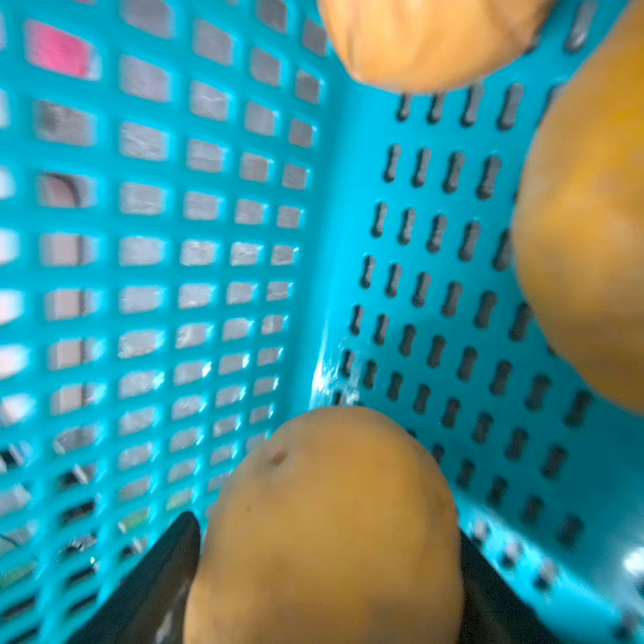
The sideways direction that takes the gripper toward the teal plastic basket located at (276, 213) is left.
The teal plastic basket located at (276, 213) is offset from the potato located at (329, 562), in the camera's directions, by 15mm to the left, 69mm up and 41mm forward.
